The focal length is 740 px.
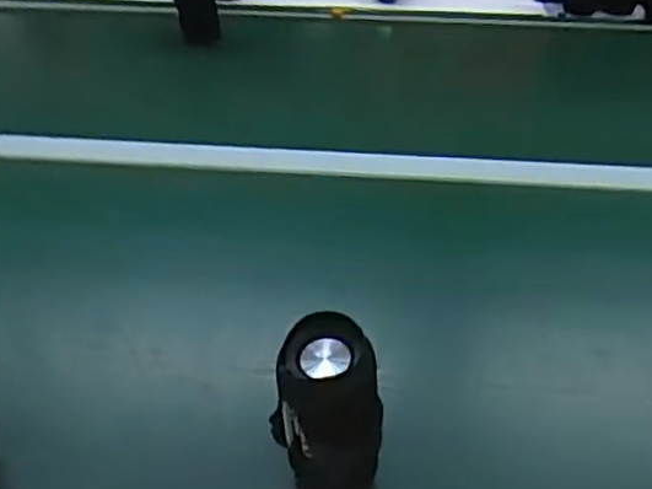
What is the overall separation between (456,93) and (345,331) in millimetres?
1270

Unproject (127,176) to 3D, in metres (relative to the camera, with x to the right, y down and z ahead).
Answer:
(-0.317, -0.108, 1.181)

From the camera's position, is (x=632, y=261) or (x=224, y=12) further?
(x=224, y=12)

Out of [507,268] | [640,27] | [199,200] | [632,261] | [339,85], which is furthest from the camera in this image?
[339,85]

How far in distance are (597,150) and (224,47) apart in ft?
2.830

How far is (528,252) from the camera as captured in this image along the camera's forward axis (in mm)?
968

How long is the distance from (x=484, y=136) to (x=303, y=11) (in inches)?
19.71

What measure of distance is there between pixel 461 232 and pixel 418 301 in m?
0.112

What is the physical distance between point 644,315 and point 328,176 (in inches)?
18.21

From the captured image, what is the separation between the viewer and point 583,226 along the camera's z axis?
3.053 ft

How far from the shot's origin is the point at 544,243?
95.8 centimetres

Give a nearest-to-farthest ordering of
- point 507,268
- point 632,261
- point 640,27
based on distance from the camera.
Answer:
point 632,261, point 507,268, point 640,27

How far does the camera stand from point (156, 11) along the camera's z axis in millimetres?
1473

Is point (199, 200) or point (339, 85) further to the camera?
point (339, 85)

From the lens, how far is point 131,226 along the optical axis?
1.218m

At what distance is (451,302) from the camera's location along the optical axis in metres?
1.014

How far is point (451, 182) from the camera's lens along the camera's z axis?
1.018 metres

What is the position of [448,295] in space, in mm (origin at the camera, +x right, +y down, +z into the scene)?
(168, 70, 1017)

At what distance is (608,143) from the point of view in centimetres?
168.6

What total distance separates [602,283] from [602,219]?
0.078 m

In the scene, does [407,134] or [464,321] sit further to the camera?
[407,134]

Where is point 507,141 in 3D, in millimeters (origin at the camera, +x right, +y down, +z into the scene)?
(410, -230, 1694)

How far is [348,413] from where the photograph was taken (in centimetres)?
49.3
